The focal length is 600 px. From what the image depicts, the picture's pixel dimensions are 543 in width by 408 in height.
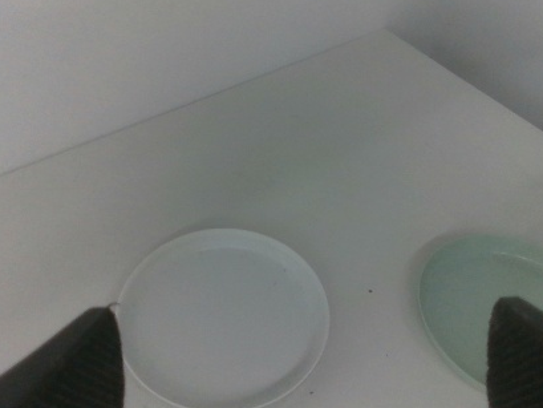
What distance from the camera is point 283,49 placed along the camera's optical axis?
0.822 meters

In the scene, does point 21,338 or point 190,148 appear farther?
point 190,148

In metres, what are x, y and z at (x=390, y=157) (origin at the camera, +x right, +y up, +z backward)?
(0.146, 0.057, -0.726)

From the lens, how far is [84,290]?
1.890ft

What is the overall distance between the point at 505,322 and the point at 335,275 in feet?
1.629

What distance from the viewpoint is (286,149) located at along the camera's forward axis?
0.727m

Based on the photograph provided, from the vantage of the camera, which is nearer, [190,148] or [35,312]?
[35,312]

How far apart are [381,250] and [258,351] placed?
0.176 m

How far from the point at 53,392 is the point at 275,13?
733 mm

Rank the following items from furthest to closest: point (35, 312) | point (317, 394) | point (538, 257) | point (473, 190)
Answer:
point (473, 190), point (538, 257), point (35, 312), point (317, 394)

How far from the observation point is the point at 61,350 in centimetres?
9.8

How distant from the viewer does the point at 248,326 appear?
0.556 meters

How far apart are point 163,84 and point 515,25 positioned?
0.548 metres

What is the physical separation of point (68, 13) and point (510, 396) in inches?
23.09

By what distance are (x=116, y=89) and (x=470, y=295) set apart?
44.5cm

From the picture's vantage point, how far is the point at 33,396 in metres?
0.085

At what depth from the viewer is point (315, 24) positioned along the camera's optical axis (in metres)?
0.831

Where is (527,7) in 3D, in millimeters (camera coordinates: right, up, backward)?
(379, 291, -878)

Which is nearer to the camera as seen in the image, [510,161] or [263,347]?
[263,347]

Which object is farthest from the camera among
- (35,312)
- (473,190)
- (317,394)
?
(473,190)

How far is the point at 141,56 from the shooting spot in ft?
2.237

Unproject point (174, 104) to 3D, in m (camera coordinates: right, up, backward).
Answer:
(-0.122, 0.126, -0.761)

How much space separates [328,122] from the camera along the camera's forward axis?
764 millimetres
